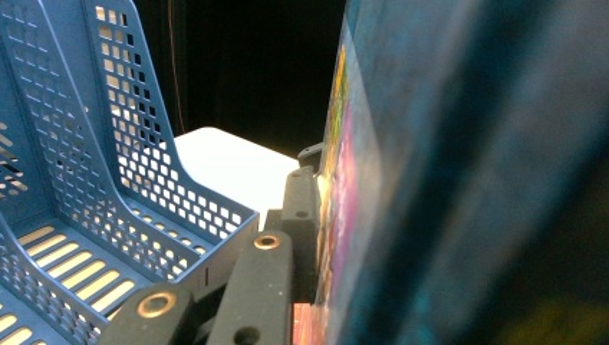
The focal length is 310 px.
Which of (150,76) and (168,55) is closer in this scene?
(150,76)

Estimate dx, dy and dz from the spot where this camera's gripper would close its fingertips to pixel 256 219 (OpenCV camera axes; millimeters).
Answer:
(-63, 44, 229)

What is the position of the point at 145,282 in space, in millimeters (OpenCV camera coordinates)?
(-173, 119, 337)

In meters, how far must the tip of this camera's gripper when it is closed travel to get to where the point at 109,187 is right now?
0.277

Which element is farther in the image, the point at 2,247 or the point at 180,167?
the point at 180,167

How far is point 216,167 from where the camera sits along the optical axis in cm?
57.2

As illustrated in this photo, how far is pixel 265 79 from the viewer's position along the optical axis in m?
1.480

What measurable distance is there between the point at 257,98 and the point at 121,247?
1290mm

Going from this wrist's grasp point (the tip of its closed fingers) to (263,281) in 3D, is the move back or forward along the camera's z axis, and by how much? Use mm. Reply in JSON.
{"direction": "back", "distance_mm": 42}

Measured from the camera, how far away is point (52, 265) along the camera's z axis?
337mm

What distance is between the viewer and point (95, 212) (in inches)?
13.45

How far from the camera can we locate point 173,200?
0.408 meters

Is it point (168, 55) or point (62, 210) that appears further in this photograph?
point (168, 55)

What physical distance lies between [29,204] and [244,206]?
26.3 centimetres

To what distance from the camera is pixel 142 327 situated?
6.1 cm

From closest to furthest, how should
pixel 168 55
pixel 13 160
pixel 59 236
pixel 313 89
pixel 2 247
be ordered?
pixel 2 247
pixel 13 160
pixel 59 236
pixel 313 89
pixel 168 55

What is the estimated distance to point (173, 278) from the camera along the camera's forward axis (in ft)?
1.049

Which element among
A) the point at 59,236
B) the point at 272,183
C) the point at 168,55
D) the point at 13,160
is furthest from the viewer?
the point at 168,55

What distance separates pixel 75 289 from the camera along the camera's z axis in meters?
0.317

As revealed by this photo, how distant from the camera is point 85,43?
1.186 ft

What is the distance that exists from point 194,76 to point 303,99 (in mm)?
608

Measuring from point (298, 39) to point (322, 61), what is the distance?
149 millimetres

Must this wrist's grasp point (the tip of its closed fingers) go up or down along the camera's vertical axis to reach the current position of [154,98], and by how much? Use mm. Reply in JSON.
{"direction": "up", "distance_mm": 91}

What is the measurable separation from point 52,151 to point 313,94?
3.606ft

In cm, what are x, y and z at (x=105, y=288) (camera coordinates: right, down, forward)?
(-20.8, 12.0, 32.2)

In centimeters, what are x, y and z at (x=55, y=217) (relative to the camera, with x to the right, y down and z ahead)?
(-31.9, 5.8, 39.5)

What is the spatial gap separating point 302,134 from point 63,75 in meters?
1.207
